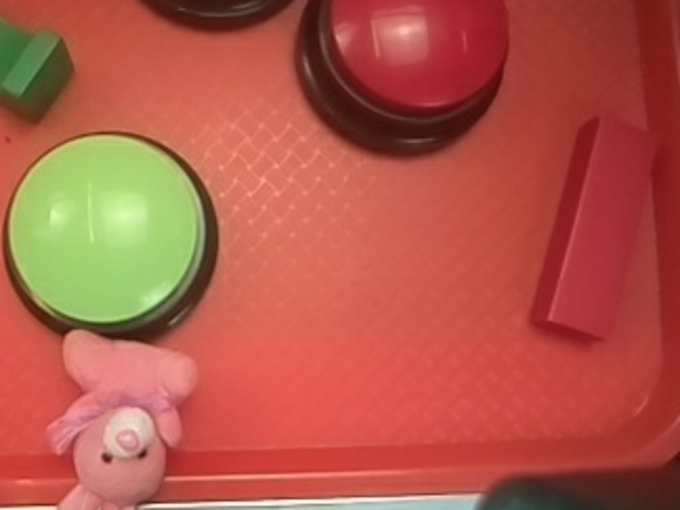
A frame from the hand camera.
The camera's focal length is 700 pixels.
From the camera's point of view, which is nearer: the point at [666, 362] or the point at [55, 481]?
the point at [55, 481]
Which is nearer to the camera, would you say: the point at [662, 204] or the point at [152, 227]?
the point at [152, 227]
is the point at [269, 311] further away than 0.7 meters from cam
Return a boolean.
false
Depth of the point at [588, 80] from the viewer?
~0.334 meters
Give me the depth of the point at [183, 282].
~0.258 meters
Not the pixel distance, the real one: how far is the point at [588, 80] from the point at [269, 311]?
~0.176 meters
